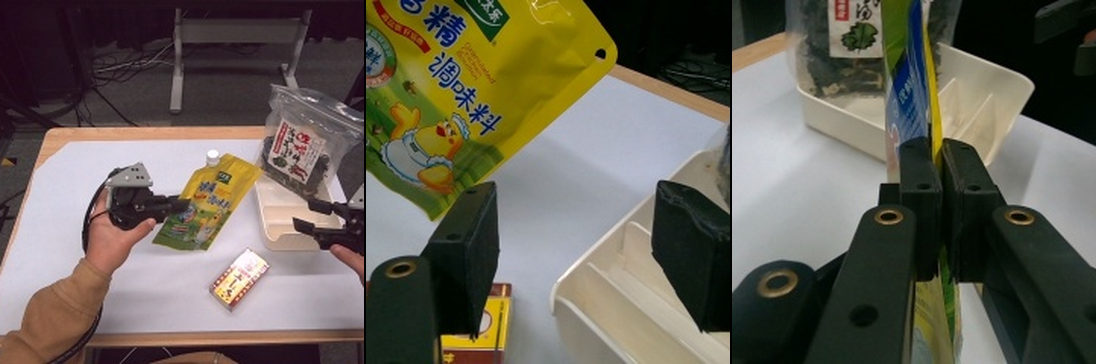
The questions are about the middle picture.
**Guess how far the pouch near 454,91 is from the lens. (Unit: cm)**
21.3

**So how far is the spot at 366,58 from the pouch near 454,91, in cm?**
6.4

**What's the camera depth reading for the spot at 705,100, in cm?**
48.3

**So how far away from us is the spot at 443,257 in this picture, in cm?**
7.0

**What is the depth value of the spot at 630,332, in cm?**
20.9

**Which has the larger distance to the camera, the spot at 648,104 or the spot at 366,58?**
spot at 648,104

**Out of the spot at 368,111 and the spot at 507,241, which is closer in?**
spot at 368,111

